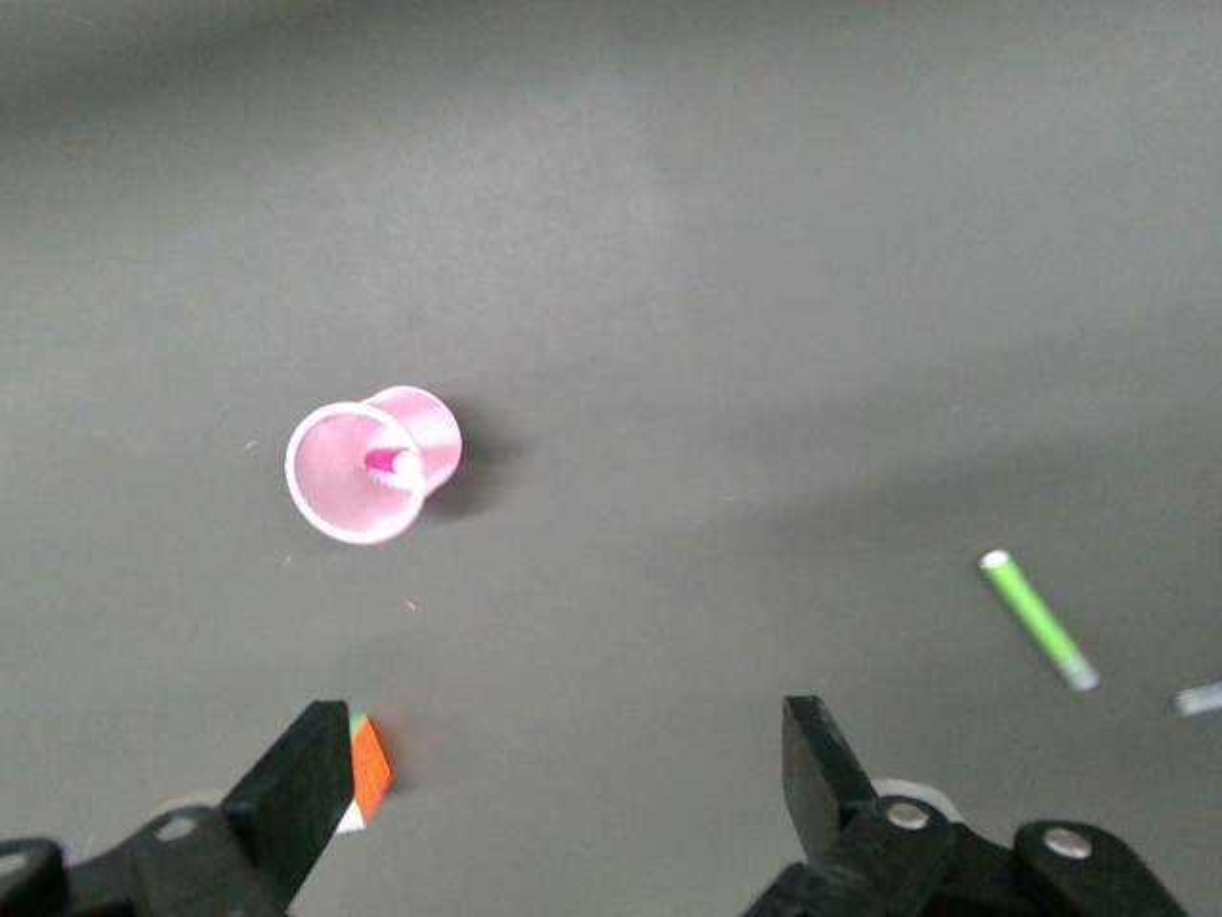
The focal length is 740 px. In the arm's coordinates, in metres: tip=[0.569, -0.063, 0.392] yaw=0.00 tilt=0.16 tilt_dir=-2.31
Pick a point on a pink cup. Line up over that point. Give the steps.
Pink cup: pixel (367, 463)
Where the gripper would land: (661, 442)
Gap right in the image ≈ -0.211 m
Gap up in the image ≈ -0.010 m
Image right, in the arm's axes = (cos(yaw), sin(yaw)) = (cos(0.00), sin(0.00)) = (1.000, 0.000)
Image up, in the arm's axes = (-sin(yaw), cos(yaw)) = (0.000, 1.000)
Move = gap right × image right + gap up × image up = -0.211 × (1.000, 0.000) + (-0.010) × (0.000, 1.000) = (-0.211, -0.010) m
Goal = tip + move = (0.569, -0.063) + (-0.211, -0.010) = (0.358, -0.073) m
Length of the move = √((-0.211)² + (-0.010)²) = 0.211 m
Already lined up (within 0.02 m)? 0.211 ≥ 0.02, so no
